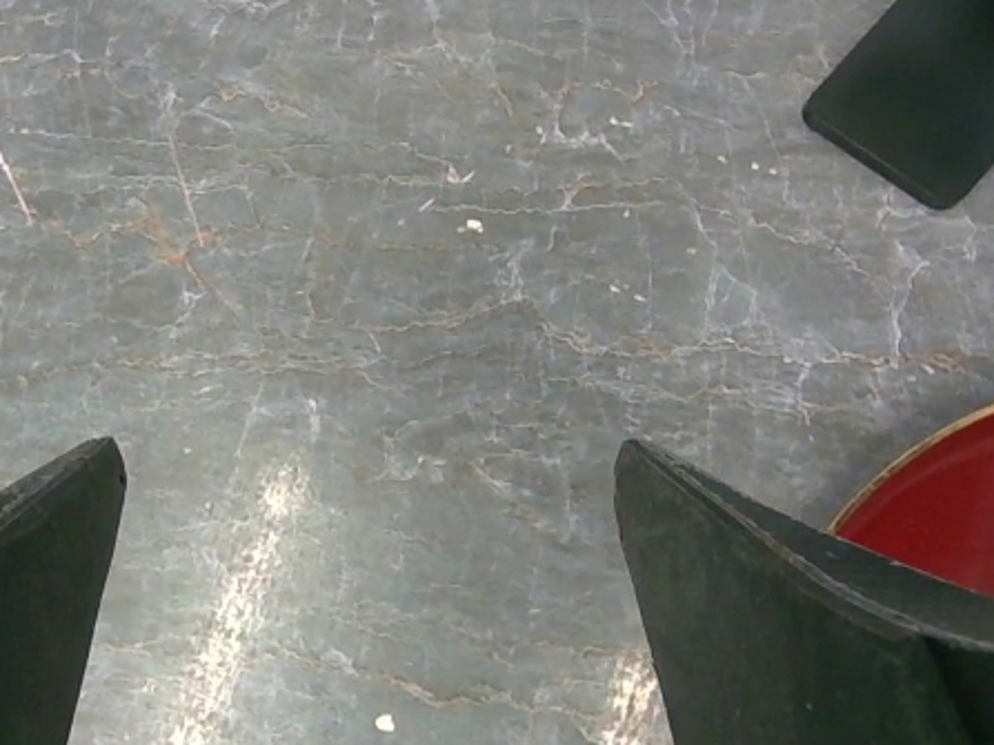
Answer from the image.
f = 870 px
In the direction the gripper is pointing, how far off is the black folding phone stand at <988, 36>? Reply in plain English. The remaining forward travel before the fingers are even with the black folding phone stand at <988, 36> is 233 mm.
Estimate how far the black folding phone stand at <988, 36> sits to the left or right of the gripper tips. Reply in plain English. Lining my fingers up with the black folding phone stand at <988, 36> takes a sideways move of 247 mm right.
